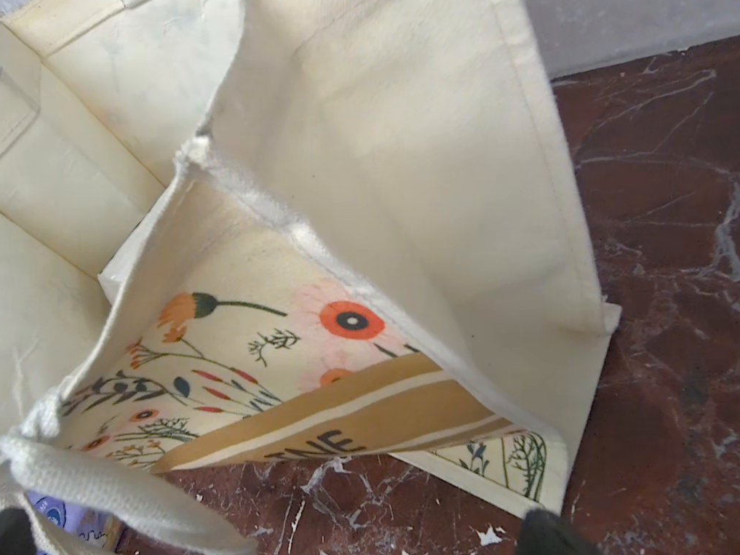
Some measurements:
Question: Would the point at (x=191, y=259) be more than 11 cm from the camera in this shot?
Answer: Yep

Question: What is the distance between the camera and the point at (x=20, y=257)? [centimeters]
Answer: The point at (x=20, y=257) sits about 25.4 cm away.

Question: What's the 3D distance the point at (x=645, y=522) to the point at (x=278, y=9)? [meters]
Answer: About 0.299 m.

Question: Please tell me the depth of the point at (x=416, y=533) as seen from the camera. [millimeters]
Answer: Estimated at 326 mm.

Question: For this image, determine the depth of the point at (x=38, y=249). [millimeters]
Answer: That's 274 mm.

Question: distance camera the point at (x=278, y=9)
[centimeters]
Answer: Maybe 14.8 cm.

